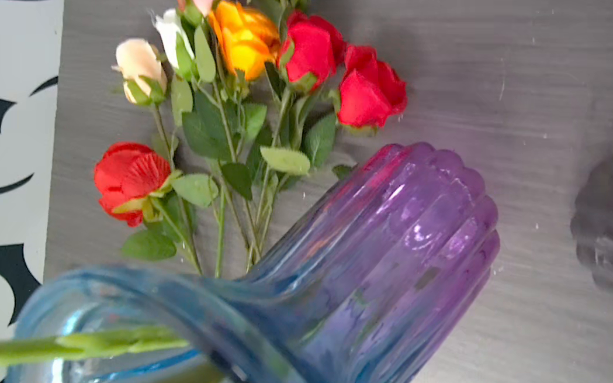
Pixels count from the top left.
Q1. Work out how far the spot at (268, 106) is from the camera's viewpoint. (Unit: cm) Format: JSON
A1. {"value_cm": 37.4}

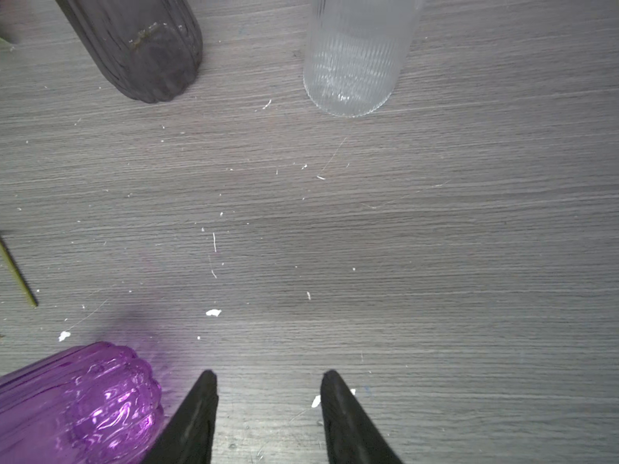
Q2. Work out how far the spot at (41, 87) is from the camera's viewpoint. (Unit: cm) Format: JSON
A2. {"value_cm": 25.5}

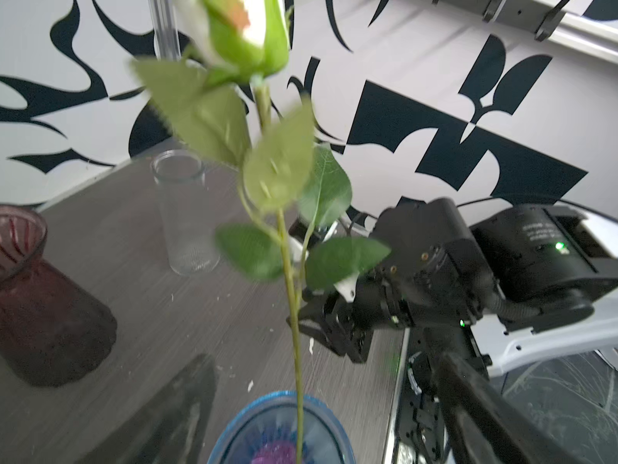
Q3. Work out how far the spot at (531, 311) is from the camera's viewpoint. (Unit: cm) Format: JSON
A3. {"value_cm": 17.6}

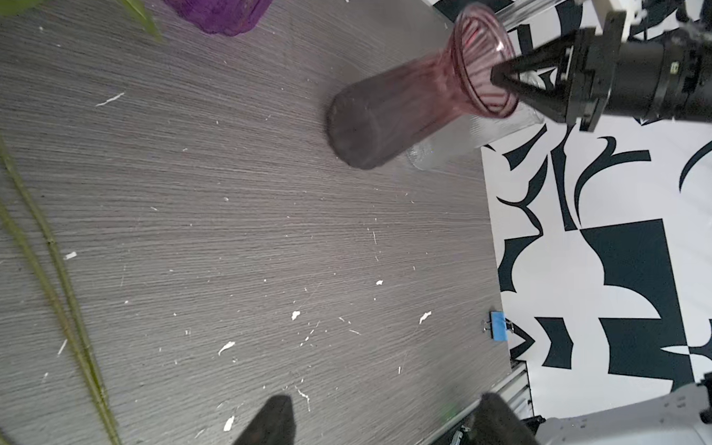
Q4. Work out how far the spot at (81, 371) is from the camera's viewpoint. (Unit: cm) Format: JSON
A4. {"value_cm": 25.6}

